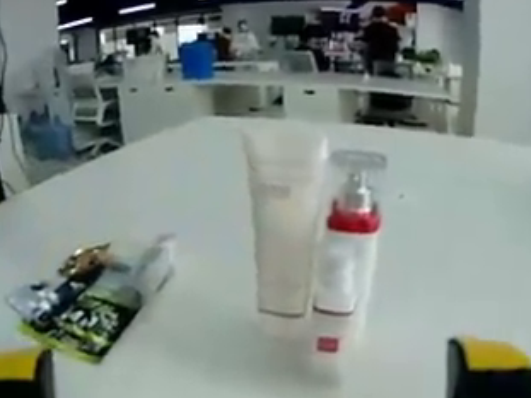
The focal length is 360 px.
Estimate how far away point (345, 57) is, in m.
4.64
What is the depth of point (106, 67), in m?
3.53
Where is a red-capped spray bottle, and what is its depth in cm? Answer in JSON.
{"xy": [349, 243], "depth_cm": 23.6}
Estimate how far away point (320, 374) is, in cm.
25.5
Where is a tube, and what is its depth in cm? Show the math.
Location: (284, 156)
Edge pixels: (252, 229), (319, 223)
Span in pixels = √((319 - 252)² + (229 - 223)²) = 67 px
Actual span ≈ 4.9 cm
Distance from the camera = focal length × actual span / span in pixels = 360 × 4.9 / 67 = 26.3 cm
